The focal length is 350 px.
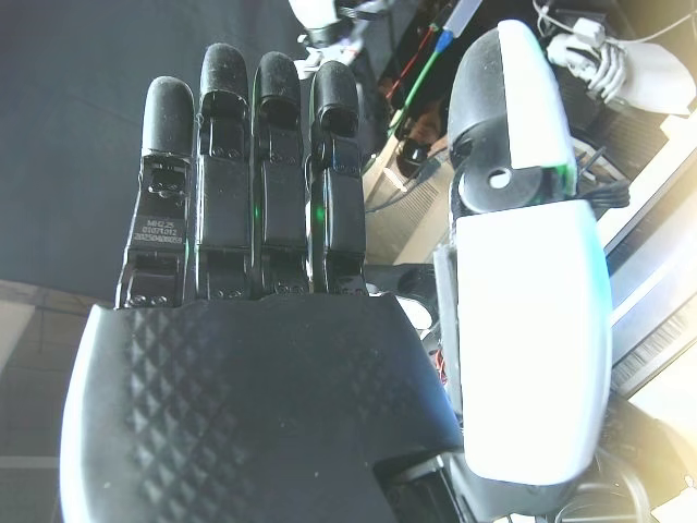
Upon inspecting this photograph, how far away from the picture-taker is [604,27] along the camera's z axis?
70.1 centimetres

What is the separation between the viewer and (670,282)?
1.099 feet

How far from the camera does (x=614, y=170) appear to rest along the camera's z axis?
4.940 ft

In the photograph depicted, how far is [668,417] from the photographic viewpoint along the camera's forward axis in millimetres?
314

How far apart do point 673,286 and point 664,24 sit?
68.3 centimetres

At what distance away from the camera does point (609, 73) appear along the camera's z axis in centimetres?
75.6

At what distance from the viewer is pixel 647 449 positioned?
317 mm

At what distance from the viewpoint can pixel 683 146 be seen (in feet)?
1.18

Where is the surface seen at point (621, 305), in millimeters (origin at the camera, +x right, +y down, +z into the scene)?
(295, 27, 367)

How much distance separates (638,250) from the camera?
1.191 ft

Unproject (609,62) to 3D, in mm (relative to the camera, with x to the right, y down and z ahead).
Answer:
(588, -495, 746)

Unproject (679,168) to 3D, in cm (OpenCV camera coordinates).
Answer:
(34.8, -11.9, 34.7)

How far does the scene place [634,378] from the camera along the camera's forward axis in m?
0.34
